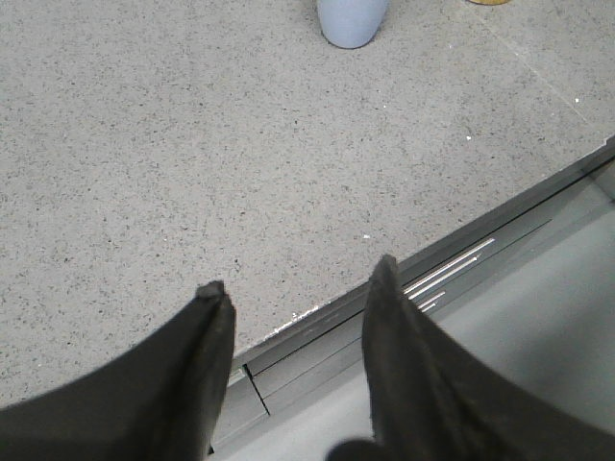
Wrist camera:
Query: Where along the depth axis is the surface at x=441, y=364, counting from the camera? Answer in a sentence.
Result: Measured from the camera, the surface at x=441, y=364 is 8.1 centimeters away.
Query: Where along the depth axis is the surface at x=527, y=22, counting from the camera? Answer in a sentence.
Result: Measured from the camera, the surface at x=527, y=22 is 49.4 centimeters away.
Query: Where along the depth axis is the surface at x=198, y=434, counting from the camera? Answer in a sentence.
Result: Measured from the camera, the surface at x=198, y=434 is 9.1 centimeters away.
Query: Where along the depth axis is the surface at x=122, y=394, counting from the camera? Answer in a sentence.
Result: Measured from the camera, the surface at x=122, y=394 is 6.8 centimeters away.
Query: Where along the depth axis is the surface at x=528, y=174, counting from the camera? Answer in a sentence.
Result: Measured from the camera, the surface at x=528, y=174 is 40.6 centimeters away.
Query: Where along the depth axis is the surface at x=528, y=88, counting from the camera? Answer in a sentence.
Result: Measured from the camera, the surface at x=528, y=88 is 45.2 centimeters away.
